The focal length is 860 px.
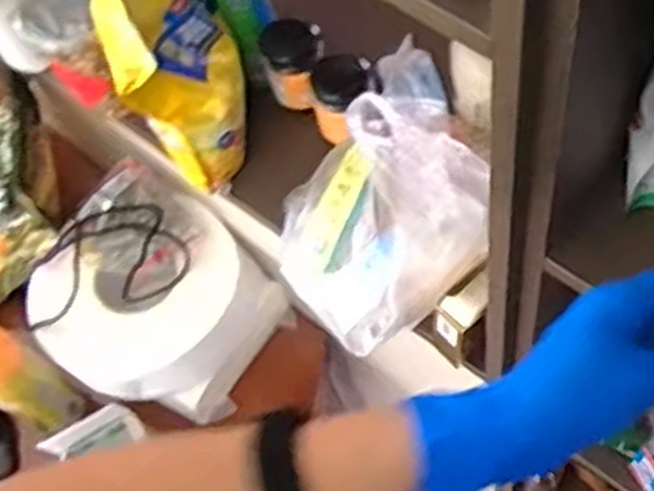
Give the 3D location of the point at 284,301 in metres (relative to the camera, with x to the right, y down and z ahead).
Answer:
(-0.049, 0.072, 1.170)

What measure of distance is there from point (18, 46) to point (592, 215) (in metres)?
0.74

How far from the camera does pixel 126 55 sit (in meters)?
0.81

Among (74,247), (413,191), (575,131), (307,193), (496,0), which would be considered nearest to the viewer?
(496,0)

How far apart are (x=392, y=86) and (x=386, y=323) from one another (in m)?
0.24

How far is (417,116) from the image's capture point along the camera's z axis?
850mm

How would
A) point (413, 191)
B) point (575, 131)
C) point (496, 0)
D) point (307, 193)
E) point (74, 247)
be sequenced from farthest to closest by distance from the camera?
point (74, 247), point (307, 193), point (413, 191), point (575, 131), point (496, 0)

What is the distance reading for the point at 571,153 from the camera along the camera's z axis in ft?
1.98

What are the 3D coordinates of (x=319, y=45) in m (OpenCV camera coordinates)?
(-0.005, -0.215, 0.943)

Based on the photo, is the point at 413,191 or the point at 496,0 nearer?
the point at 496,0

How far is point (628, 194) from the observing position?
0.59 metres

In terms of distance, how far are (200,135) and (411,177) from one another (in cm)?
24.1

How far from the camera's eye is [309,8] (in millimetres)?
1040

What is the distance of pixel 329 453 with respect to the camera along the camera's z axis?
1.277ft

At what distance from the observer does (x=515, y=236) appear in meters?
0.57

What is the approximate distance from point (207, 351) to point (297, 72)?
336 millimetres

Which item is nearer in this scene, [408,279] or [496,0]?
[496,0]

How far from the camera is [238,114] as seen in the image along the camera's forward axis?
0.94 m

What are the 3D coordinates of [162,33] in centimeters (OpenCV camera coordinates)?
(-15.0, -20.4, 87.7)

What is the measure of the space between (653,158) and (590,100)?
0.214 feet

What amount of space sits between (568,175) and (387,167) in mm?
255

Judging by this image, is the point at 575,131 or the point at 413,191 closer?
the point at 575,131

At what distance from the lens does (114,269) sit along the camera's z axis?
1020 millimetres
